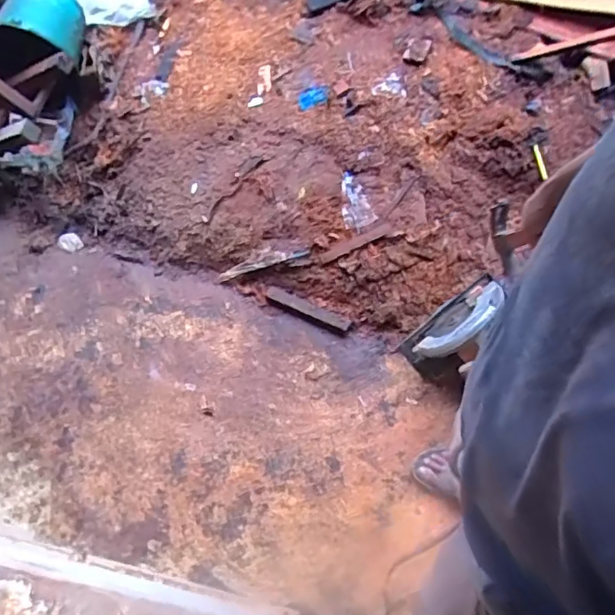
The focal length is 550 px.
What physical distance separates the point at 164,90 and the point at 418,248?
0.992m

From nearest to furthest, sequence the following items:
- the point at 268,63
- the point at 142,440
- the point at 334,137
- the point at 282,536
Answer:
1. the point at 282,536
2. the point at 142,440
3. the point at 334,137
4. the point at 268,63

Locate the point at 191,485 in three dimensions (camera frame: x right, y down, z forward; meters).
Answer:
(-0.295, 0.452, 1.396)

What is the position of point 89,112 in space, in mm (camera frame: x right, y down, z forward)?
(-741, -661, 1861)

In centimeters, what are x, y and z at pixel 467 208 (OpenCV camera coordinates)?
(44.0, -27.4, 150.9)

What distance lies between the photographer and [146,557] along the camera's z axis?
131.6 cm

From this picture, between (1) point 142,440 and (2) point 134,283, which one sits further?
(2) point 134,283

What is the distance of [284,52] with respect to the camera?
180.1cm

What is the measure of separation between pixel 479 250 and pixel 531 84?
527mm

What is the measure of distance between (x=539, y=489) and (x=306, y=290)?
1291 mm

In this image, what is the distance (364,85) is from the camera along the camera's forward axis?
1704 millimetres

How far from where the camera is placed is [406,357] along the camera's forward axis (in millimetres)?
1473

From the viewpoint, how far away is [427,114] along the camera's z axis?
1.597 metres

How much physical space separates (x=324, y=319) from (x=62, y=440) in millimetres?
788

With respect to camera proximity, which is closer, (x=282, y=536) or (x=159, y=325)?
(x=282, y=536)

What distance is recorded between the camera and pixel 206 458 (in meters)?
1.431

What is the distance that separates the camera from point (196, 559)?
128.7cm

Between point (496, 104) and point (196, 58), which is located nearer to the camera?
point (496, 104)

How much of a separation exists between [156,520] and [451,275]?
993mm

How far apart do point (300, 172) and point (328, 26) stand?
584 mm

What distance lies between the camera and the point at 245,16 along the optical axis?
1.907 m

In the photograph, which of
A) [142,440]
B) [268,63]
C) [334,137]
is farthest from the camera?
[268,63]

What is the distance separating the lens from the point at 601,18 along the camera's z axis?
5.200ft
